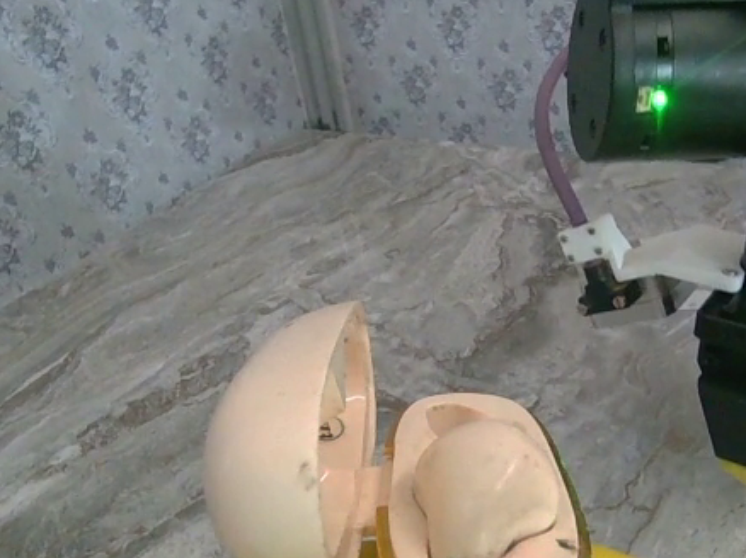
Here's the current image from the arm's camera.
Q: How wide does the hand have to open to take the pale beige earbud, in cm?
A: 1.5
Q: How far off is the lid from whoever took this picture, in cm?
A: 6.6
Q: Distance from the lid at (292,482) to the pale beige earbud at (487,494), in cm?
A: 1.9
